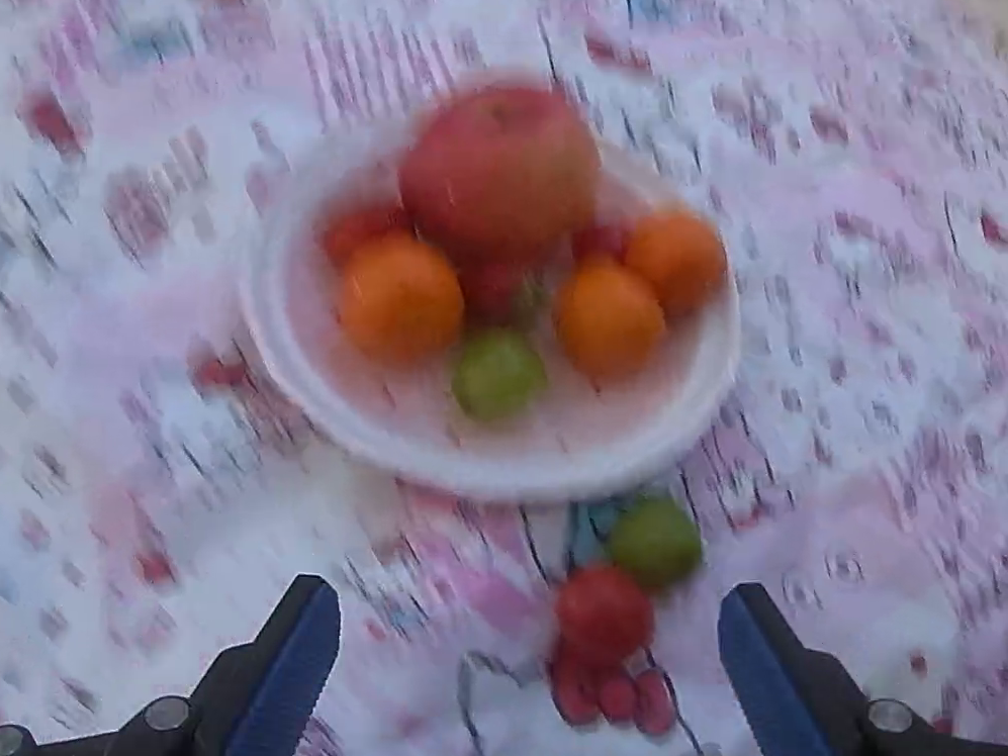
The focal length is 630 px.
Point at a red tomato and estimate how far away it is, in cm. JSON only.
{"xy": [604, 616], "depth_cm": 18.1}
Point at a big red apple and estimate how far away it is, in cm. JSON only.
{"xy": [497, 177], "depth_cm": 21.0}
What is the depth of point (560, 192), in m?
0.219
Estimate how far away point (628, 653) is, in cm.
18.4
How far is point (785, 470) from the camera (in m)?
0.236
